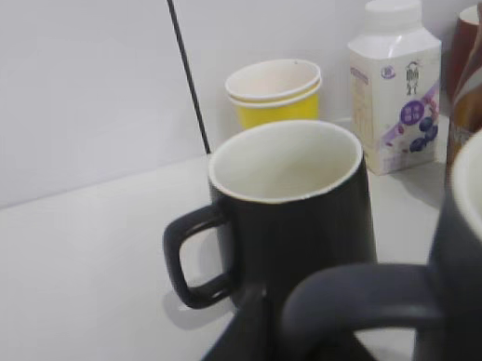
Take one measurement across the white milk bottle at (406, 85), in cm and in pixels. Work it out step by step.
True size ≈ 6.5 cm
Edge pixels: (351, 85), (439, 85)
Size in pixels = 439 - 351 = 88 px
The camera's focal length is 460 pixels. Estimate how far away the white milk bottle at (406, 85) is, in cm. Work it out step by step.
Depth = focal length * true size / size in pixels = 460 * 6.5 / 88 = 34.0 cm
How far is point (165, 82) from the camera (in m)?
0.39
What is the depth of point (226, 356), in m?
0.08
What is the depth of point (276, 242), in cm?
21.3
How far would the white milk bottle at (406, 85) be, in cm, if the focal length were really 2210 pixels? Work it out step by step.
Depth = focal length * true size / size in pixels = 2210 * 6.5 / 88 = 163.2 cm
